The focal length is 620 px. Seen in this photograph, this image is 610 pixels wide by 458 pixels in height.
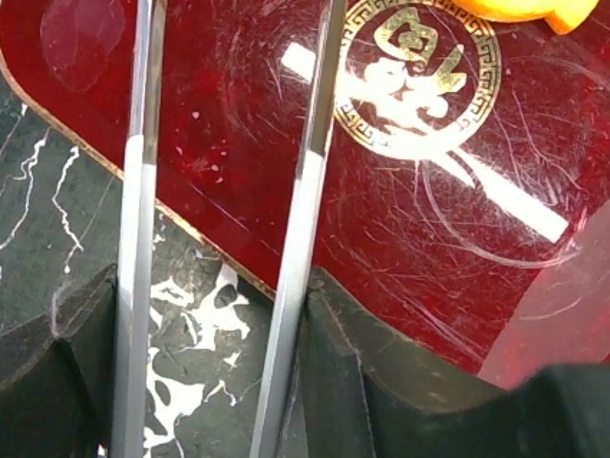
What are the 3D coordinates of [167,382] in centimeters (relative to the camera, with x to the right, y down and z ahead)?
(-5.0, 5.5, 22.3)

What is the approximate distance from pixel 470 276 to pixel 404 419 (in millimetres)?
163

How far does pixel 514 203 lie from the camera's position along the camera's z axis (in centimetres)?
20.7

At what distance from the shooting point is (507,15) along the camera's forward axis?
0.619 feet

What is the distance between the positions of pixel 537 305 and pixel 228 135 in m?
0.115

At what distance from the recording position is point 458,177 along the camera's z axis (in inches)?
8.12

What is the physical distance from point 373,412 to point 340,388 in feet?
0.059

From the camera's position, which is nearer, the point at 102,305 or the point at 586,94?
the point at 102,305

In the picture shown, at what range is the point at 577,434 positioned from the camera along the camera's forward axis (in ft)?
0.113

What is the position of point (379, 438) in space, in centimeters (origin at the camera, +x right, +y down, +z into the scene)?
(0.7, 2.1, 6.3)

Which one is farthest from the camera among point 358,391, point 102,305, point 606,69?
point 606,69

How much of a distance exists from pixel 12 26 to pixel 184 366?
0.432ft

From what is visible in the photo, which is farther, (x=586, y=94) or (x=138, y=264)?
(x=586, y=94)

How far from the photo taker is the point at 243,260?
0.208 m

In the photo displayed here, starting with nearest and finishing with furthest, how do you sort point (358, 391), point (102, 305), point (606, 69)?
point (358, 391), point (102, 305), point (606, 69)

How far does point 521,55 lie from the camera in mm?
200

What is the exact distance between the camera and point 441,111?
0.203 metres

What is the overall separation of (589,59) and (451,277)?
0.080m

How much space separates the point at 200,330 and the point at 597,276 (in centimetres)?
13.3

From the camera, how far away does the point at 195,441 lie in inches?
8.89

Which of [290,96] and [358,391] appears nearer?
[358,391]

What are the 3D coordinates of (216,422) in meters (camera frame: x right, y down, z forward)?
(-0.032, 0.070, 0.224)

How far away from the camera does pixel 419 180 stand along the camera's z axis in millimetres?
206
